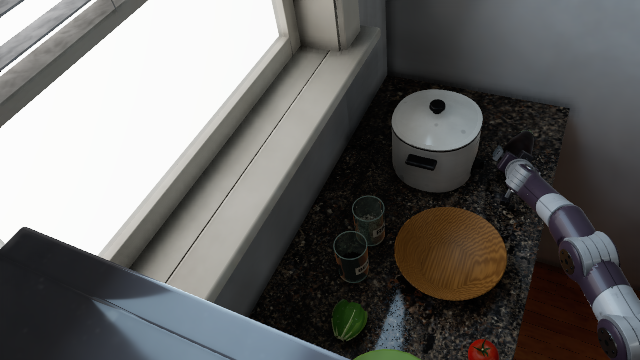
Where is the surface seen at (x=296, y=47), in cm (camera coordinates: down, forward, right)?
(-37.0, 139.7, -6.6)

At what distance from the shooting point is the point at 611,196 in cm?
181.0

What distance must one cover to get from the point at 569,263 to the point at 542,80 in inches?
31.54

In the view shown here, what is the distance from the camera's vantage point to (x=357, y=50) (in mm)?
1370

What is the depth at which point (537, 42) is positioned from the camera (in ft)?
4.92

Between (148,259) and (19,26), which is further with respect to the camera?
(19,26)

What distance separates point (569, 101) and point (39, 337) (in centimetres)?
160.8

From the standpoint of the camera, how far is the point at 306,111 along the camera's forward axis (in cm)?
123.3

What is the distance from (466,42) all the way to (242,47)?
107.5 centimetres

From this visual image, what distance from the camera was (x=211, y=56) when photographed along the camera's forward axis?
208.7 cm

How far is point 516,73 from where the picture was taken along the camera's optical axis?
1.61 m

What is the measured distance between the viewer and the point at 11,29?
1301 millimetres

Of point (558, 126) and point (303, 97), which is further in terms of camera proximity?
point (558, 126)

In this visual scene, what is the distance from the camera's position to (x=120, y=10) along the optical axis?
68.2 centimetres

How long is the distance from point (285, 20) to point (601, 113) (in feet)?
3.40

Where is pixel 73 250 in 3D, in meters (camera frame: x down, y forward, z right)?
(0.070, 0.495, -0.244)

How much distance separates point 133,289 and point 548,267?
216.7 cm

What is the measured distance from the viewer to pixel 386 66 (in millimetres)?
1805

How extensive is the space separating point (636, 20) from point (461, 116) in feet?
1.74

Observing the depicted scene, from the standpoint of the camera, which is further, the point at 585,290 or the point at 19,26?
the point at 19,26

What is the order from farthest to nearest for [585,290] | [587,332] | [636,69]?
[587,332] > [636,69] > [585,290]

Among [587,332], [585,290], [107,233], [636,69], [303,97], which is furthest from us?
[587,332]

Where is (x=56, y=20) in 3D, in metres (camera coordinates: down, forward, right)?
(-0.195, 0.611, -0.322)
